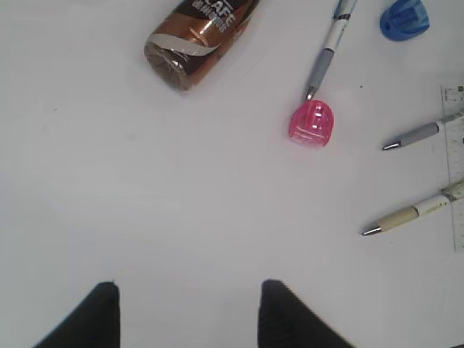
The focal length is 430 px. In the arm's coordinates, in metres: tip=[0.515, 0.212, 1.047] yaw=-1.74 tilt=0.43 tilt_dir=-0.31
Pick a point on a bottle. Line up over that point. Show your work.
Bottle: pixel (201, 30)
Spot straight below the gripper: (164, 249)
Offset right in the image ≈ 0.026 m
Offset up in the image ≈ 0.182 m
Image right, in the arm's axes = (cos(yaw), sin(yaw)) = (cos(-1.74), sin(-1.74)) = (-0.168, -0.986)
Image up, in the arm's axes = (-sin(yaw), cos(yaw)) = (0.986, -0.168)
Move = offset right * image right + offset up * image up = 0.026 * (-0.168, -0.986) + 0.182 * (0.986, -0.168) = (0.175, -0.056) m
Target = tip + move = (0.515, 0.212) + (0.175, -0.056) = (0.690, 0.156) m
Length of the move = sqrt(0.175^2 + (-0.056)^2) = 0.184 m
Lined up to begin with (within 0.02 m)? 0.184 >= 0.02, so no
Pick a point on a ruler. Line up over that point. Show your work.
Ruler: pixel (452, 93)
Spot straight below the gripper: (164, 249)
Offset right in the image ≈ 0.278 m
Offset up in the image ≈ 0.155 m
Image right, in the arm's axes = (cos(yaw), sin(yaw)) = (cos(-1.74), sin(-1.74)) = (-0.168, -0.986)
Image up, in the arm's axes = (-sin(yaw), cos(yaw)) = (0.986, -0.168)
Move = offset right * image right + offset up * image up = 0.278 * (-0.168, -0.986) + 0.155 * (0.986, -0.168) = (0.106, -0.300) m
Target = tip + move = (0.515, 0.212) + (0.106, -0.300) = (0.621, -0.088) m
Length of the move = sqrt(0.106^2 + (-0.300)^2) = 0.318 m
Lined up to begin with (within 0.02 m)? 0.318 >= 0.02, so no
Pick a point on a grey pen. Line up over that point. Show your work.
Grey pen: pixel (313, 83)
Spot straight below the gripper: (164, 249)
Offset right in the image ≈ 0.137 m
Offset up in the image ≈ 0.157 m
Image right, in the arm's axes = (cos(yaw), sin(yaw)) = (cos(-1.74), sin(-1.74)) = (-0.168, -0.986)
Image up, in the arm's axes = (-sin(yaw), cos(yaw)) = (0.986, -0.168)
Move = offset right * image right + offset up * image up = 0.137 * (-0.168, -0.986) + 0.157 * (0.986, -0.168) = (0.132, -0.161) m
Target = tip + move = (0.515, 0.212) + (0.132, -0.161) = (0.647, 0.051) m
Length of the move = sqrt(0.132^2 + (-0.161)^2) = 0.208 m
Lined up to begin with (within 0.02 m)? 0.208 >= 0.02, so no
